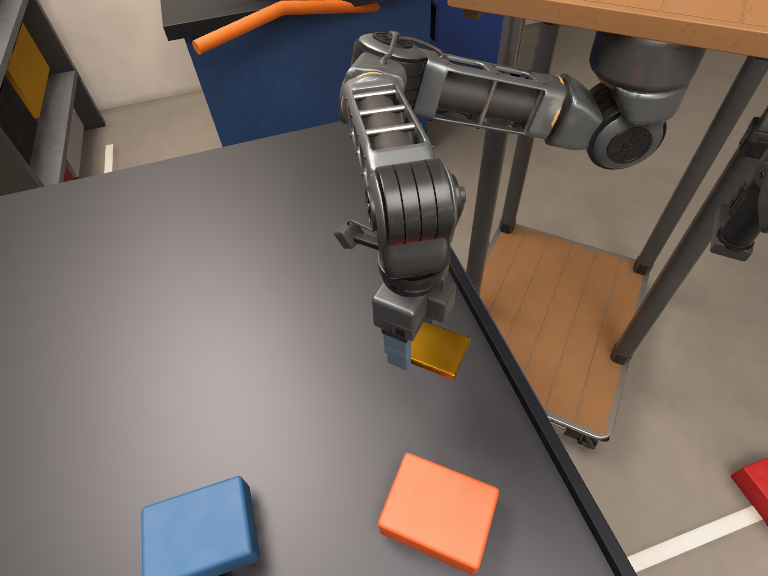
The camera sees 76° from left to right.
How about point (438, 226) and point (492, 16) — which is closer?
point (438, 226)

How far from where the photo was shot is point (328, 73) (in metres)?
2.024

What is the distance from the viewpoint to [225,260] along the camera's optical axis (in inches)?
37.67

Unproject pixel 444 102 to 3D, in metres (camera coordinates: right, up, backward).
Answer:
(0.090, 0.275, -0.729)

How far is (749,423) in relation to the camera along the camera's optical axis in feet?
5.171

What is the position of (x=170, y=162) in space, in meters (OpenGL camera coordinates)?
(-0.504, 0.296, -1.160)

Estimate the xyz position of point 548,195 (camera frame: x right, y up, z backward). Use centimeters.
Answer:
(76.5, 43.0, -228.4)

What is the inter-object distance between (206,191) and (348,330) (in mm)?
503

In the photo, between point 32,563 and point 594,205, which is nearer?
point 32,563

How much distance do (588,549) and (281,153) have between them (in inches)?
38.73

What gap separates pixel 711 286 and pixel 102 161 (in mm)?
2923

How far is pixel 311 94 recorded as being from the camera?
2.069m

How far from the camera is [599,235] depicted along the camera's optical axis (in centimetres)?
211.3

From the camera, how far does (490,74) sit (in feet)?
2.325

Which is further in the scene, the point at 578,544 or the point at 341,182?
the point at 341,182

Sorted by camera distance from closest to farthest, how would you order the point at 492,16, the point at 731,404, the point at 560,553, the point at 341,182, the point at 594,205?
the point at 560,553, the point at 341,182, the point at 731,404, the point at 594,205, the point at 492,16

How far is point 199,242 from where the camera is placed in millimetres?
990

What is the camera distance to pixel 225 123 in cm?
204.6

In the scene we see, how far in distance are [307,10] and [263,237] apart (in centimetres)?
110.7

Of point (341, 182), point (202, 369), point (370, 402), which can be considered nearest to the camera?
point (370, 402)

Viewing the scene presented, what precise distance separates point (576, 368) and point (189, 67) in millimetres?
2686

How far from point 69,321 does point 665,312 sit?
189.6 cm

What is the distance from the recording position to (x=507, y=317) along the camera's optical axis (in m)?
1.700
